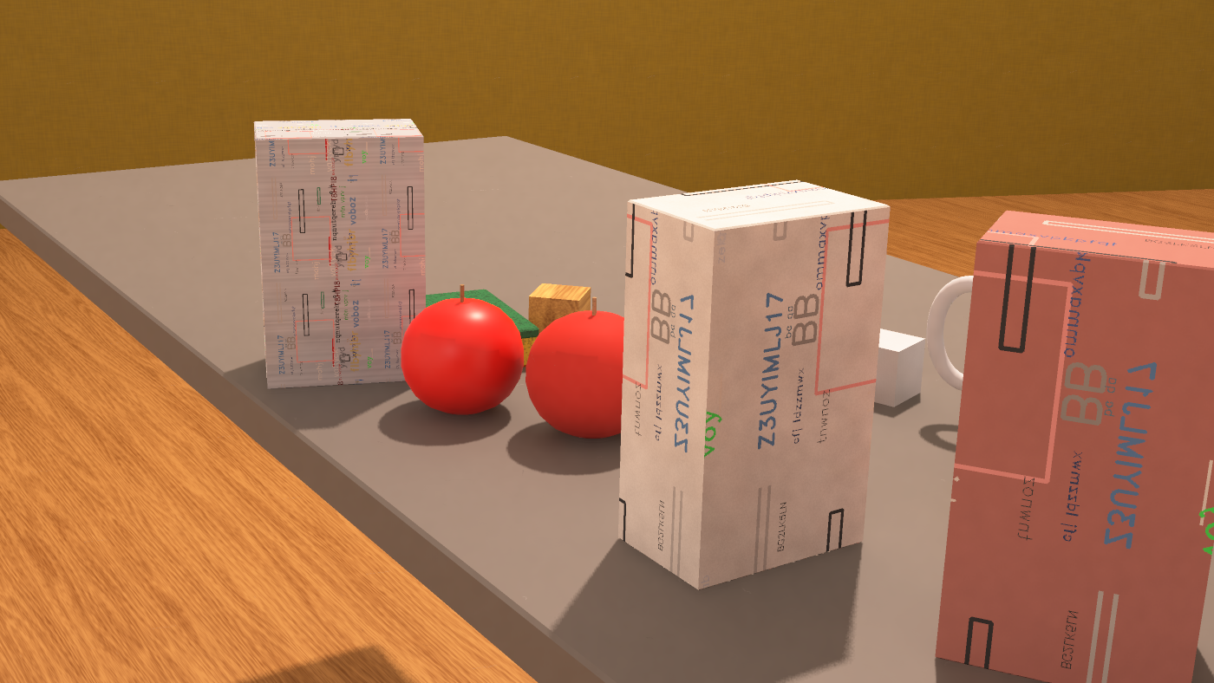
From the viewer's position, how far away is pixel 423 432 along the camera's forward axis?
33.90 inches

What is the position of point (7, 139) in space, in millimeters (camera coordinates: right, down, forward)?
(-1611, -542, 4036)

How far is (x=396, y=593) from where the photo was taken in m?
2.121

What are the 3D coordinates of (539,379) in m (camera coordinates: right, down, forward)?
(-0.037, 0.021, 0.832)

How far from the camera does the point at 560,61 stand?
4.343m

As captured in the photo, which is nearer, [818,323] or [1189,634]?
[1189,634]

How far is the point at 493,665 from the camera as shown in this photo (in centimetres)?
193.7

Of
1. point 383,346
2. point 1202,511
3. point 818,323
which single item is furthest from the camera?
point 383,346

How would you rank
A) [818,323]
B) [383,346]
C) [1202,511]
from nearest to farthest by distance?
[1202,511] → [818,323] → [383,346]

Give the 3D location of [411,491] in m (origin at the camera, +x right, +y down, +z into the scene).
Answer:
(-0.101, 0.078, 0.779)

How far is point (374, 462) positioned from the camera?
32.14 inches

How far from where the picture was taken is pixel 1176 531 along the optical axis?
0.571 meters

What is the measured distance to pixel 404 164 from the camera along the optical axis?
0.901 metres

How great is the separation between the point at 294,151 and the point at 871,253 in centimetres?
37.1

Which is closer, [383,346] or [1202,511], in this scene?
[1202,511]

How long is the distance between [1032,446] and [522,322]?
456 mm

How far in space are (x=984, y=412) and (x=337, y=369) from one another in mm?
463

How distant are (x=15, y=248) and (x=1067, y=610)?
3745 mm

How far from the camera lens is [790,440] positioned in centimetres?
68.7

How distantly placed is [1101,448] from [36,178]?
121.3 cm

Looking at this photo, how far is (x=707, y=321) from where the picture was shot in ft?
2.110

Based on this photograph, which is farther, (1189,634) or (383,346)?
(383,346)

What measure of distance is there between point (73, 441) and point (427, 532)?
208.7 centimetres
